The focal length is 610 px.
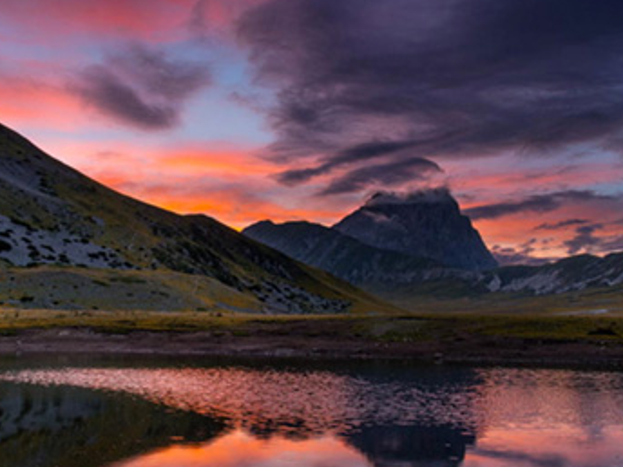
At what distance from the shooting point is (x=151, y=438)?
37.3 meters

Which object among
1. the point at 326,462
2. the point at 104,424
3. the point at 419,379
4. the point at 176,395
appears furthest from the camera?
the point at 419,379

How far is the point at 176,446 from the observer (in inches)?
1417

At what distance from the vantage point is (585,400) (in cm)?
5781

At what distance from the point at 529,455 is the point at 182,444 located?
21.0 meters

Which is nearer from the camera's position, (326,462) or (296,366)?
(326,462)

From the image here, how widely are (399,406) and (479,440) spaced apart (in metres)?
11.5

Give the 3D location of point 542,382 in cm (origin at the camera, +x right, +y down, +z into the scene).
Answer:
(2558, 1678, 6979)

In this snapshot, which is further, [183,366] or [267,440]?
[183,366]

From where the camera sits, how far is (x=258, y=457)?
34.4 metres

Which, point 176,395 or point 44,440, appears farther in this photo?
point 176,395

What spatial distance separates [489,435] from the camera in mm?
42335

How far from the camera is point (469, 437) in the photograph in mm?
41446

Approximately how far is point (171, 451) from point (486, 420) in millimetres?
24865

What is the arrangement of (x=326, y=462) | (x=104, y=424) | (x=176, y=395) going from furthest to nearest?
(x=176, y=395), (x=104, y=424), (x=326, y=462)

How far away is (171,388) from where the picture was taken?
57322mm

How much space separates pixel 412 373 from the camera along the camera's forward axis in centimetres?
7447

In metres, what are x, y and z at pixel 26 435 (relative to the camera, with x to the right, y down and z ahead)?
(-17.42, 12.36, 35.92)

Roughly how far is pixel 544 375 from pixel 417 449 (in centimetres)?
4485

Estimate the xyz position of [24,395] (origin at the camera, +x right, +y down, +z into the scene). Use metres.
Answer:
(-23.96, 13.57, 49.16)

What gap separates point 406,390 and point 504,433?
59.4ft

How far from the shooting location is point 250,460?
110 ft

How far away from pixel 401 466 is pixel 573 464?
10.2 meters
